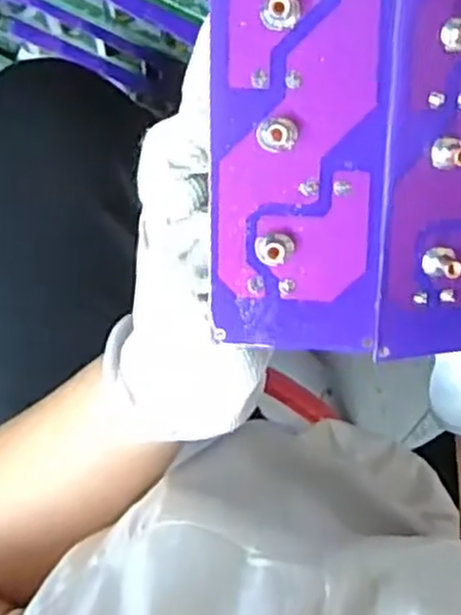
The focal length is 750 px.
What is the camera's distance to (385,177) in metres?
0.226

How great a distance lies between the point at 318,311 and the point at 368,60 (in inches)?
3.12

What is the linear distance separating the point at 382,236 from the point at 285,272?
33mm

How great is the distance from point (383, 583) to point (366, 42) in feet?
0.639

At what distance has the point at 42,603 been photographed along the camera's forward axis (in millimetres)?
278

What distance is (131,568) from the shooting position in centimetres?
28.2

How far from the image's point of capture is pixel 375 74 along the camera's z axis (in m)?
0.219

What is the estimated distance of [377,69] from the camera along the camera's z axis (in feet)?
0.715

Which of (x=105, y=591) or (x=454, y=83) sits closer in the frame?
(x=454, y=83)

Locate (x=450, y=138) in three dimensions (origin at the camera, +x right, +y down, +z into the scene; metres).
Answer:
(0.068, -0.053, 0.226)

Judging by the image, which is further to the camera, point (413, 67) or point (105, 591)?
point (105, 591)

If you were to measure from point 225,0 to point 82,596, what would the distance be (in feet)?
0.669

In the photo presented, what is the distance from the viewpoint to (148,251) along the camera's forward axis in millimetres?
264

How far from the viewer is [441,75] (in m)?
0.221

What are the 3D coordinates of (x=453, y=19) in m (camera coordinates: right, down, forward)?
(0.067, -0.086, 0.216)

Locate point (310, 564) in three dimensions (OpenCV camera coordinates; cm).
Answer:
(3.0, 9.4, 27.9)

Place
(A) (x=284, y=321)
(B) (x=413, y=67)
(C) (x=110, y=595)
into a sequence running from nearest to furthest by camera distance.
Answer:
(B) (x=413, y=67)
(A) (x=284, y=321)
(C) (x=110, y=595)

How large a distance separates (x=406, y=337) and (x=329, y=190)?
2.20 inches

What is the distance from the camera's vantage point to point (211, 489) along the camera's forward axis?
13.60 inches

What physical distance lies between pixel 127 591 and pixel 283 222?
14.0cm

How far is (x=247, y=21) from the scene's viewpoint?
220 millimetres

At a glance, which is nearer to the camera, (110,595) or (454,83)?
(454,83)

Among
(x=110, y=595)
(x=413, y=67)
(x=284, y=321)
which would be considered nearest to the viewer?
(x=413, y=67)
